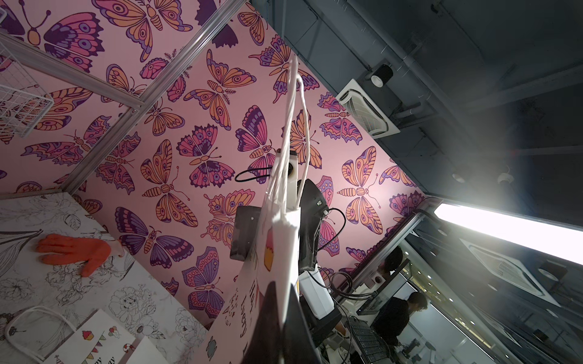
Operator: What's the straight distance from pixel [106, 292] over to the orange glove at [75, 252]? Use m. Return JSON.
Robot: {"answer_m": 0.142}
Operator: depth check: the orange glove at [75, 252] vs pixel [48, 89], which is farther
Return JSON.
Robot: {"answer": "orange glove at [75, 252]"}
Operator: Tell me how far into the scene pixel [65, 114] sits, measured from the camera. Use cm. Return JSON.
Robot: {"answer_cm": 57.2}
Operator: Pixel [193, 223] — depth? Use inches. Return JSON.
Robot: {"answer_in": 30.8}
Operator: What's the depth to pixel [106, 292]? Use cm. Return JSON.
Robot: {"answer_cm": 58.6}
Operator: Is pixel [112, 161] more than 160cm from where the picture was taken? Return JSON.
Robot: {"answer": false}
